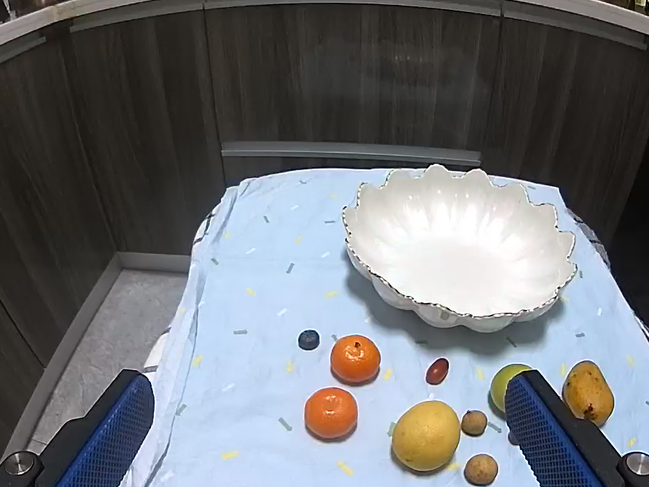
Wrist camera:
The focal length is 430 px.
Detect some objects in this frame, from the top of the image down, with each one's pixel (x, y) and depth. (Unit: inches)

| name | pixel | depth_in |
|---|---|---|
| white scalloped bowl | [471, 251] | 21.4 |
| orange tangerine | [355, 359] | 15.0 |
| red date | [438, 371] | 15.3 |
| yellow lemon | [501, 379] | 13.8 |
| orange tangerine | [331, 413] | 13.2 |
| small brown longan | [473, 422] | 13.4 |
| yellow lemon | [426, 437] | 11.8 |
| small brown longan | [482, 469] | 11.8 |

